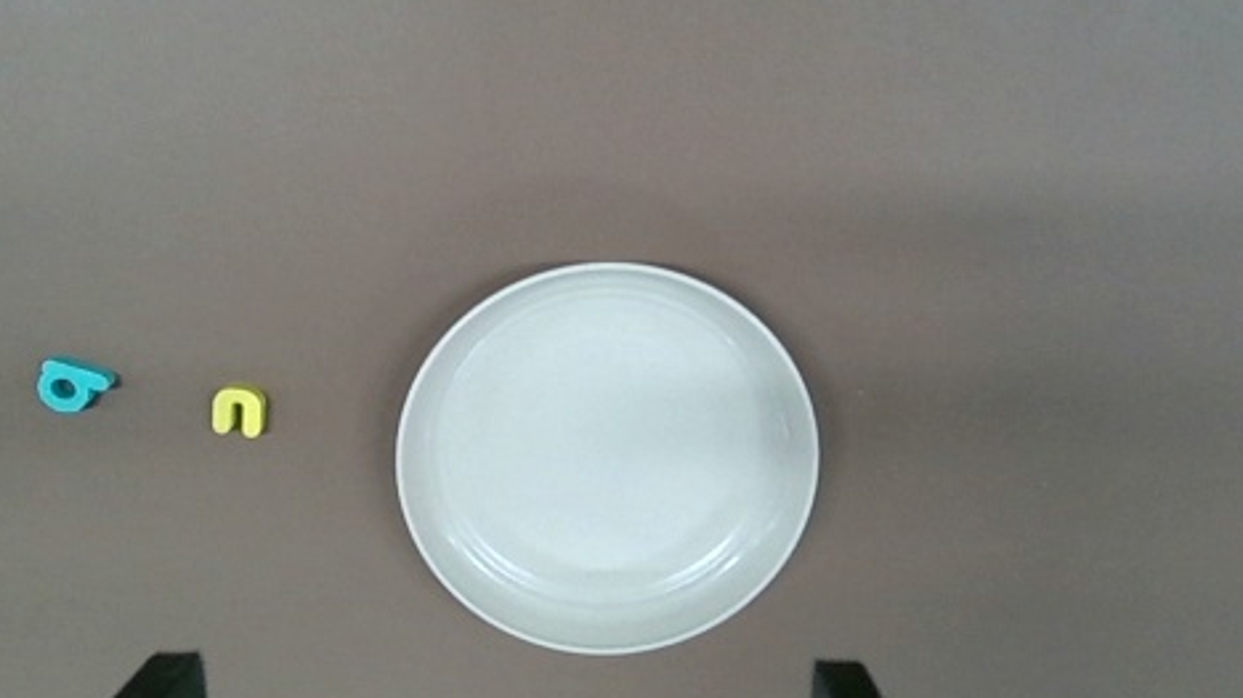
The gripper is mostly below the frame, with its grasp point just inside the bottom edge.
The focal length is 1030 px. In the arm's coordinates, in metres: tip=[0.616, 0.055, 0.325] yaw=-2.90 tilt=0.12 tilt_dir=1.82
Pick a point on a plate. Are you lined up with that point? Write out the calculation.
Plate: at (612, 457)
Spot straight below the gripper: (552, 284)
Offset right in the image ≈ 0.026 m
Offset up in the image ≈ -0.091 m
Image right, in the arm's axes = (cos(yaw), sin(yaw)) = (cos(-2.90), sin(-2.90)) = (-0.971, -0.239)
Image up, in the arm's axes = (-sin(yaw), cos(yaw)) = (0.239, -0.971)
Move = offset right × image right + offset up × image up = 0.026 × (-0.971, -0.239) + (-0.091) × (0.239, -0.971) = (-0.047, 0.082) m
New position = tip + move = (0.616, 0.055) + (-0.047, 0.082) = (0.569, 0.137) m
Length of the move = √((-0.047)² + 0.082²) = 0.095 m
Lined up (within 0.02 m)? 0.095 ≥ 0.02, so no
